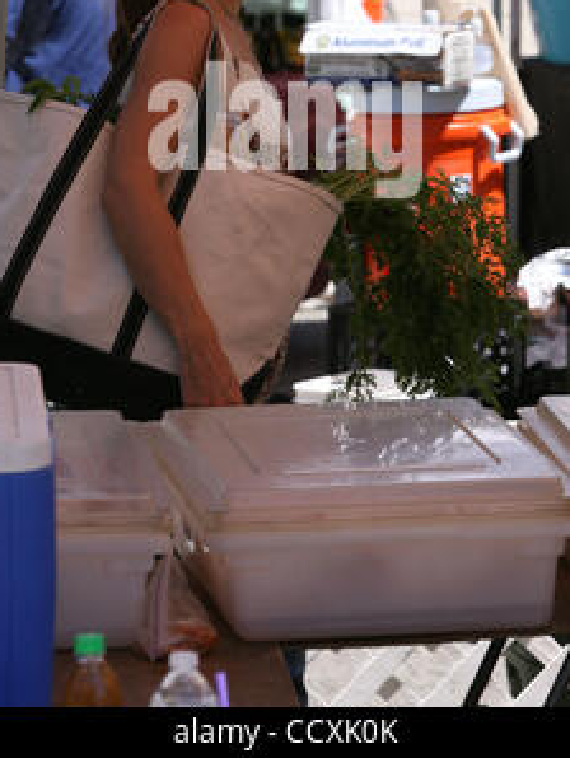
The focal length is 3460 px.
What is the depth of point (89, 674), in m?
3.514
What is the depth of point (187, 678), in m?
3.470
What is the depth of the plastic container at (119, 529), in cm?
393.4
